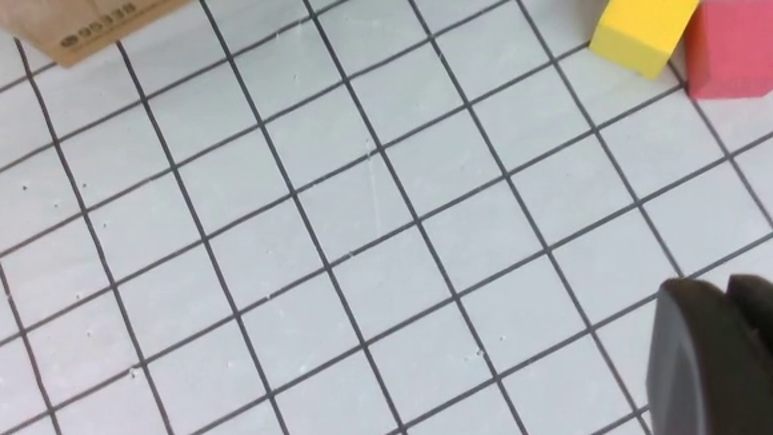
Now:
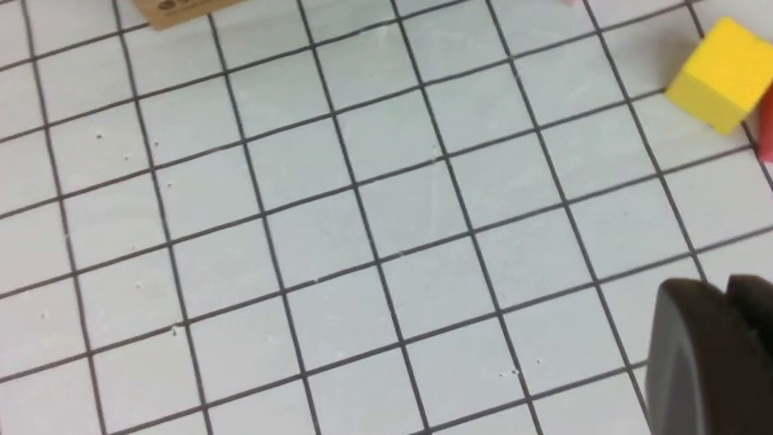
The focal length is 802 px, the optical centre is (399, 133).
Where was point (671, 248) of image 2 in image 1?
[616, 202]
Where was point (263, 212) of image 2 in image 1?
[204, 237]
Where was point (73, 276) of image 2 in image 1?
[22, 336]
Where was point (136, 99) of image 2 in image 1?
[56, 142]
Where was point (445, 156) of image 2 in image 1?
[380, 148]
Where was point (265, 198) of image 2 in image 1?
[205, 222]
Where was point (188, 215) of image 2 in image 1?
[128, 253]
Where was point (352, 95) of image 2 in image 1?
[277, 101]
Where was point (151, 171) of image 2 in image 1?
[83, 214]
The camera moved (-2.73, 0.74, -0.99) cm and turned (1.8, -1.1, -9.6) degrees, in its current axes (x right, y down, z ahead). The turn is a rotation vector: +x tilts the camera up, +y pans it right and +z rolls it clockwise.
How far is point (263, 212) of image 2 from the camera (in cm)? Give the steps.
Same point in image 1: (204, 237)
Lens distortion: small
Corrected for the turn = (204, 237) rotated by (-1.8, 1.1, 9.6) degrees = (203, 229)
Parallax in x = 203 - 263 = -60 px
Pixels from centre = 203 - 399 = -196 px
Depth = (focal length * move right - pixels from centre * move ahead) / parallax = (802 * (-2.73) - (-196) * (-0.99)) / (-60) = (-2189.46 - 194.04) / (-60) = -2383.5 / (-60) = 39.7 cm
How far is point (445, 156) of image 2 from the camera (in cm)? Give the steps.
Same point in image 1: (380, 148)
Lens distortion: small
Corrected for the turn = (380, 148) rotated by (-1.8, 1.1, 9.6) degrees = (391, 171)
Parallax in x = 391 - 445 = -54 px
Pixels from centre = 391 - 399 = -8 px
Depth = (focal length * move right - pixels from centre * move ahead) / parallax = (802 * (-2.73) - (-8) * (-0.99)) / (-54) = (-2189.46 - 7.92) / (-54) = -2197.38 / (-54) = 40.7 cm
